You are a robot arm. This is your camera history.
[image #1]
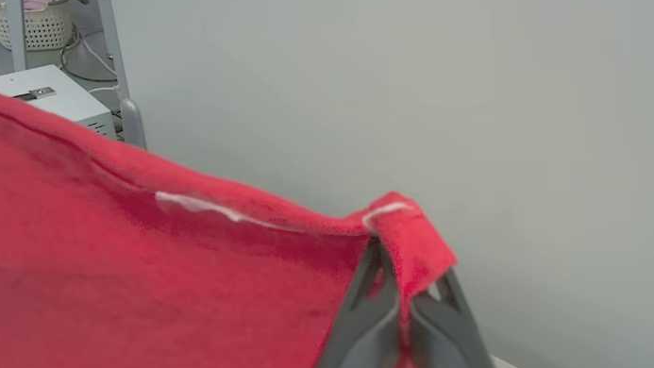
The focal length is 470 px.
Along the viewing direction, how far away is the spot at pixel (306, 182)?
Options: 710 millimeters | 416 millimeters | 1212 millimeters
710 millimeters
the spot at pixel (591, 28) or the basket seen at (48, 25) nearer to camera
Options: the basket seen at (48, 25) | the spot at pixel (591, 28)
the spot at pixel (591, 28)
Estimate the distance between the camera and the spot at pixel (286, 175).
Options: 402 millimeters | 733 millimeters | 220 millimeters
733 millimeters
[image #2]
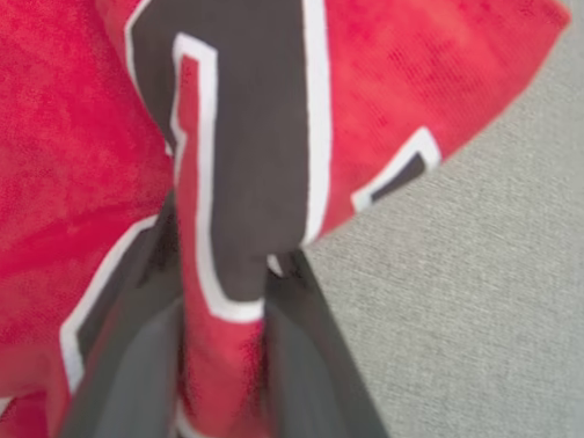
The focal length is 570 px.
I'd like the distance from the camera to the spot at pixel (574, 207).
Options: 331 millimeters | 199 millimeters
331 millimeters
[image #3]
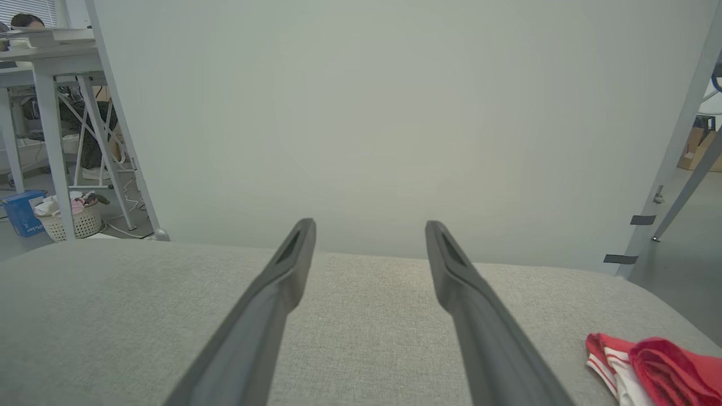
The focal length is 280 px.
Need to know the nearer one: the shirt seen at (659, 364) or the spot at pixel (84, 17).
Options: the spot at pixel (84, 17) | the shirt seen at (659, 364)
the shirt seen at (659, 364)
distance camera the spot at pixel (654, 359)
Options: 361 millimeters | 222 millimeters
222 millimeters
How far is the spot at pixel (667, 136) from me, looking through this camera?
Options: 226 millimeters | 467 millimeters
467 millimeters
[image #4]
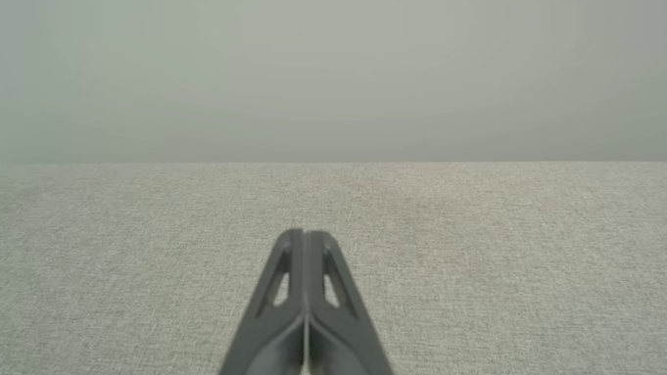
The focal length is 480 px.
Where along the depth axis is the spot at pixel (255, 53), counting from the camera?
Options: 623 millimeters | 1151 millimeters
623 millimeters
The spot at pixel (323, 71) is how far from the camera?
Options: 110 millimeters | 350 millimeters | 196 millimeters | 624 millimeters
624 millimeters
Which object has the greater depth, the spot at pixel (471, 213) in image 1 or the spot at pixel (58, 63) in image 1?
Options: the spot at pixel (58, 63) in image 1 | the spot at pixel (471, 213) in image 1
the spot at pixel (58, 63) in image 1
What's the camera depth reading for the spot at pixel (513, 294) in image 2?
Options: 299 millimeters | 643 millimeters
299 millimeters
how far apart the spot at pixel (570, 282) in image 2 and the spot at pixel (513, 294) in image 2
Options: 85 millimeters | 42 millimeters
42 millimeters
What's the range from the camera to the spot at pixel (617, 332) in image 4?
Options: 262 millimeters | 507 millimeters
262 millimeters
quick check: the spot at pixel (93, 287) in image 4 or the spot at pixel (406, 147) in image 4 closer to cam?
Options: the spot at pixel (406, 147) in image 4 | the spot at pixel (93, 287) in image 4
the spot at pixel (93, 287) in image 4
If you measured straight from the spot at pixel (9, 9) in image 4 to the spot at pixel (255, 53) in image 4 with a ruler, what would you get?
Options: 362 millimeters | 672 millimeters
362 millimeters
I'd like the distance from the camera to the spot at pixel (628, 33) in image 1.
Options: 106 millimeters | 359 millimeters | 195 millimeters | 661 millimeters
359 millimeters
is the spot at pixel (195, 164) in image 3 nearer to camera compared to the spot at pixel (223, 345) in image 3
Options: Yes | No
No
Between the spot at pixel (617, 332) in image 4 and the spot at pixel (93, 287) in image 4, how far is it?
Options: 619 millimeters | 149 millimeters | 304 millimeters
304 millimeters
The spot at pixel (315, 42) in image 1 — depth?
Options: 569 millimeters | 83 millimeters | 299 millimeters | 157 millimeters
569 millimeters
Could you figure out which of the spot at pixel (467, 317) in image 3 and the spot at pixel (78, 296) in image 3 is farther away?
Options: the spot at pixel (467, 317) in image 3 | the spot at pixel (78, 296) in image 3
the spot at pixel (78, 296) in image 3
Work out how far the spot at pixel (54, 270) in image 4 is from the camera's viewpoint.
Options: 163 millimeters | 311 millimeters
311 millimeters
